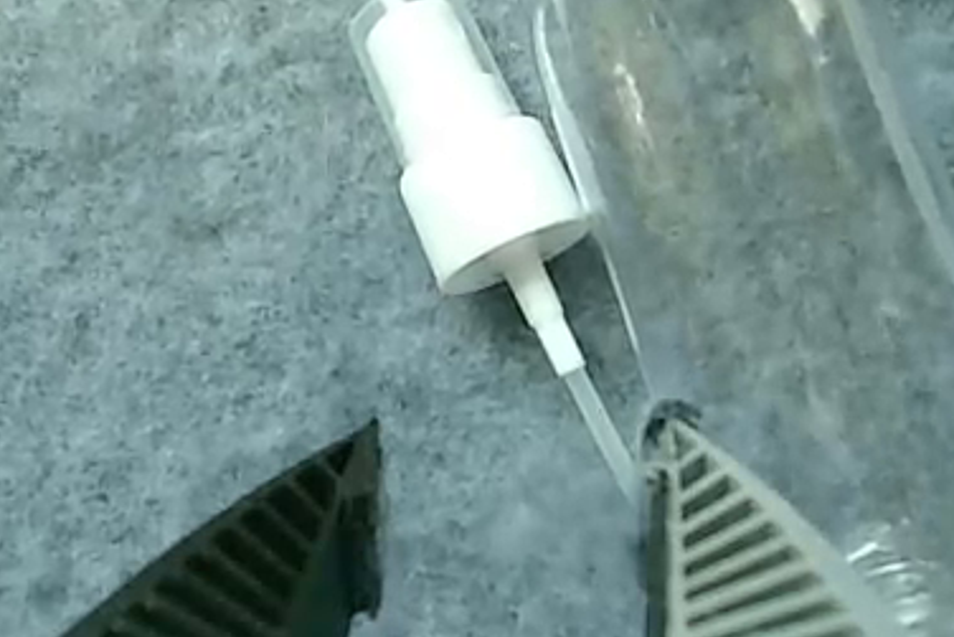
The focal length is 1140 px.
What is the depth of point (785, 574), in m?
0.102
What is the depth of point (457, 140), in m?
0.154
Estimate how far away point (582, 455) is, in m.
0.165
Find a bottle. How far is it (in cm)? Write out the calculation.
Pixel: (787, 260)
Endpoints: (611, 277), (916, 150)
Size in the image = √((916 - 611)² + (277 - 150)²) = 330 px
Real size ≈ 4.4 cm
Distance = focal length × real size / size in the image = 1140 × 4.4 / 330 = 15.2 cm
